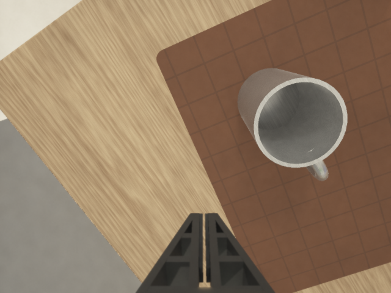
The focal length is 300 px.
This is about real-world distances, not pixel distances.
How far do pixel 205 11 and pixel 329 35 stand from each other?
12.2 centimetres

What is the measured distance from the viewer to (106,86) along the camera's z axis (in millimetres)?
311

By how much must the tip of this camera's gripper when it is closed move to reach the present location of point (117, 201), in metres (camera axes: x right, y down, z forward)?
(-0.094, 0.034, 0.229)

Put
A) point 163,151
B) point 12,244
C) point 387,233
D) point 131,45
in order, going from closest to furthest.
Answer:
point 131,45 → point 163,151 → point 387,233 → point 12,244

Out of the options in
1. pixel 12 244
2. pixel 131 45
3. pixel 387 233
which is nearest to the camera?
pixel 131 45

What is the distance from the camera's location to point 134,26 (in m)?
0.293

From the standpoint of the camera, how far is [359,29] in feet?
0.950

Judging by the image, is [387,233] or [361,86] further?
[387,233]

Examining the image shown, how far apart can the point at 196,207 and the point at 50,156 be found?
0.174 meters

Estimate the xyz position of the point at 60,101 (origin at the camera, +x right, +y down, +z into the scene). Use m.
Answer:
(-0.141, -0.047, 0.317)

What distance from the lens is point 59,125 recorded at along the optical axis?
12.79 inches

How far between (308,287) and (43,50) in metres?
0.412

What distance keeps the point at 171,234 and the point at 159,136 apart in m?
0.123

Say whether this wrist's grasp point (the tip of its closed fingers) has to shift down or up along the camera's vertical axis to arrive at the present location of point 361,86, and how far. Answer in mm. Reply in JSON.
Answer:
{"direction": "up", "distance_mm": 90}

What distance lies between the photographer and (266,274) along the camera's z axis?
1.244ft

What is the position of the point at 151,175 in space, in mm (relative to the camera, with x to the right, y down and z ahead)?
(-49, 33, 341)

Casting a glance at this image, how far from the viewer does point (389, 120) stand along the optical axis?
1.036 feet

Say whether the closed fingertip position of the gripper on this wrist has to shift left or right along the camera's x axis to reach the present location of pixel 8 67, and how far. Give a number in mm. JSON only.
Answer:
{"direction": "left", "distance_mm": 194}

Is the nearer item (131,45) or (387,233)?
(131,45)

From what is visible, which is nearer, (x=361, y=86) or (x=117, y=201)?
(x=361, y=86)

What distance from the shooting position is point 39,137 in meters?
0.330

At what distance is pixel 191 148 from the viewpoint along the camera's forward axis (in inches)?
13.00

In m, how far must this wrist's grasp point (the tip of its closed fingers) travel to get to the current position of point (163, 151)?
0.214

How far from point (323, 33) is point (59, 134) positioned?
289 mm

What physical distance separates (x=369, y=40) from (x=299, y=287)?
0.298m

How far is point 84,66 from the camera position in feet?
1.002

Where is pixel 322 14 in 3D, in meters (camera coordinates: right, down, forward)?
(0.120, -0.125, 0.286)
